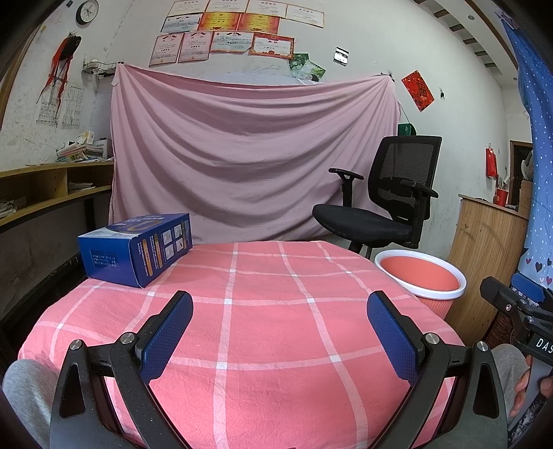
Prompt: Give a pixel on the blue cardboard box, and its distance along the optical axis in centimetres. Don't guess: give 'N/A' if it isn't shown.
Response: (x=138, y=249), 24 cm

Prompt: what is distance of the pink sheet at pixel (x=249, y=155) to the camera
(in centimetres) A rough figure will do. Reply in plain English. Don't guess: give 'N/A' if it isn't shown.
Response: It's 110 cm away.

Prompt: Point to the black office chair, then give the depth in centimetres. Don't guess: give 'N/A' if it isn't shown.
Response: (x=387, y=207), 110 cm

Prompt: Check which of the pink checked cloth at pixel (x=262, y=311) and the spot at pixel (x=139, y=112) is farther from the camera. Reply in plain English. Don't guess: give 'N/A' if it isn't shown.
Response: The spot at pixel (x=139, y=112) is the farther one.

